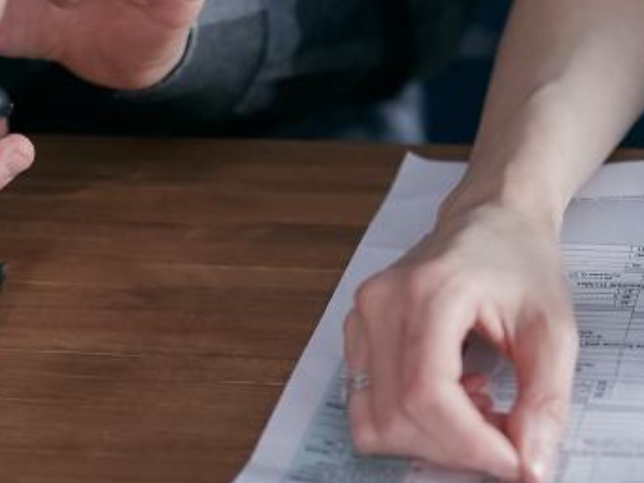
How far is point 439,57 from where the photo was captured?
1314 mm

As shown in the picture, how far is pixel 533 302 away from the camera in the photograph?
0.81m

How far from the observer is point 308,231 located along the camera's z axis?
983 mm

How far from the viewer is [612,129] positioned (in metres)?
0.99

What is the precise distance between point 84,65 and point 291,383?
29 centimetres

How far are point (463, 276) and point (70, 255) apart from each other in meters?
0.25

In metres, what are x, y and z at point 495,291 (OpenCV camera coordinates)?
(0.07, 0.02, 0.80)

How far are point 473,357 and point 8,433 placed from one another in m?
0.19

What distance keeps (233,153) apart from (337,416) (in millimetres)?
293

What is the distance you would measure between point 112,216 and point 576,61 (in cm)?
24

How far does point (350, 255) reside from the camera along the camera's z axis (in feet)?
3.13

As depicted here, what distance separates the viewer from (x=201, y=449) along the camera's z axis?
0.80 meters

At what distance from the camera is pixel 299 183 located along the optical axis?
1.04 metres

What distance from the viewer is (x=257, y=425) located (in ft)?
2.68

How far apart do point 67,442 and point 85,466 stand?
0.07 feet

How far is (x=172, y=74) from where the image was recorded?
1.10m

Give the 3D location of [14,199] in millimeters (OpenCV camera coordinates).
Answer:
(-158, -21, 1046)

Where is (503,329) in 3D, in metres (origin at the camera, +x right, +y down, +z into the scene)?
(0.07, 0.03, 0.80)
